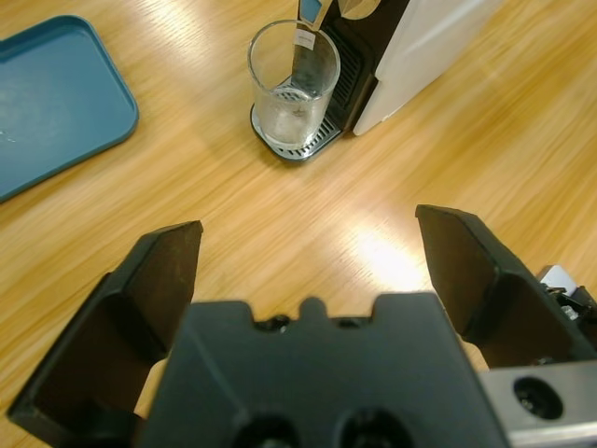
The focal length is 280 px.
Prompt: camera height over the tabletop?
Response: Around 29.5 centimeters

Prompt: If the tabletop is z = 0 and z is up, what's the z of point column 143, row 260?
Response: Around 20.6 centimeters

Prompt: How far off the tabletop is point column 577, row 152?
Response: Around 0.0 centimeters

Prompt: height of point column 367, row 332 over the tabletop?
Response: Around 24.3 centimeters

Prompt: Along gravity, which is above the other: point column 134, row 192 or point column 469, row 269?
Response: Point column 469, row 269

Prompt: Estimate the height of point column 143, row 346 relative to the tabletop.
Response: Around 20.1 centimeters

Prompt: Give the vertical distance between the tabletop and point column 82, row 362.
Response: Around 22.1 centimeters

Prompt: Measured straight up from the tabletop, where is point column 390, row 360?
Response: Around 24.8 centimeters

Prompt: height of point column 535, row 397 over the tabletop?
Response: Around 24.8 centimeters

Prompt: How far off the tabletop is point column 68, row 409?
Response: Around 22.6 centimeters

